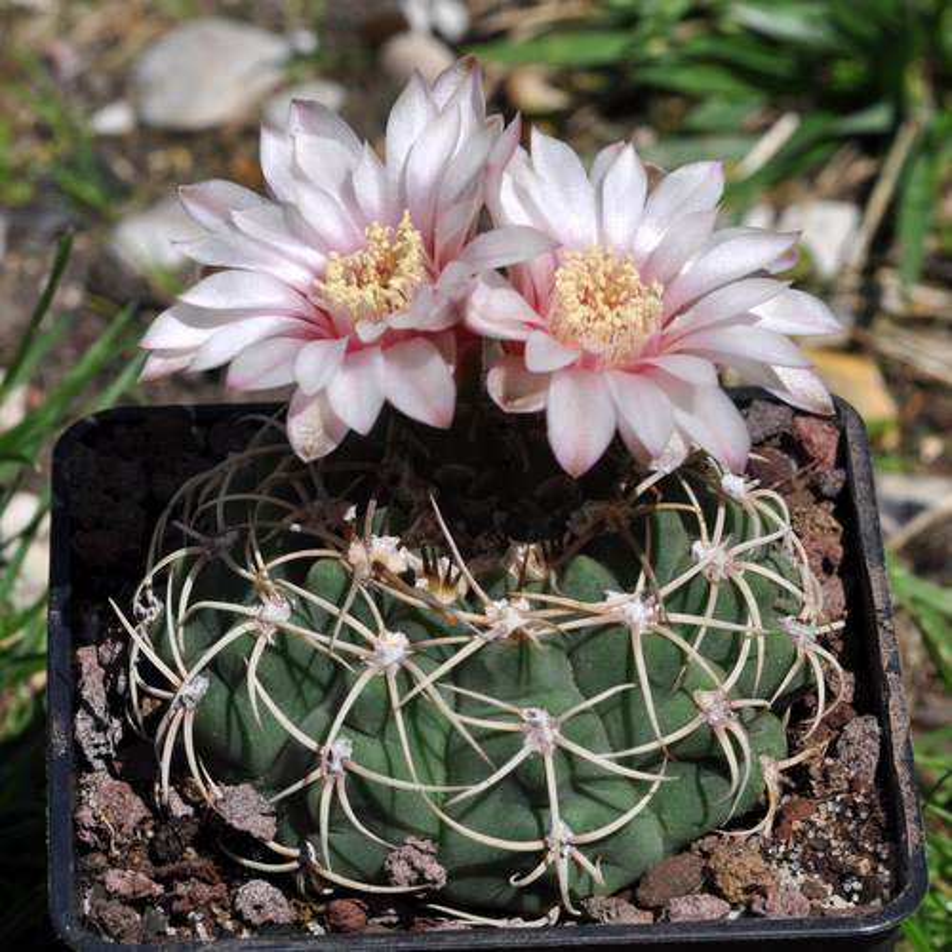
(1) Looking at the pink and white flower @ <347, 265>, how wide is it? Use millimeters. Answer in JSON.
Solution: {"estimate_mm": 37}
(2) Give an estimate of the overall length of the cactus. Use millimeters. Answer in JSON.
Solution: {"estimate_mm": 70}
(3) longest dimension the red lava rock @ <94, 711>
Use millimeters. Answer in JSON.
Solution: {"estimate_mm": 14}
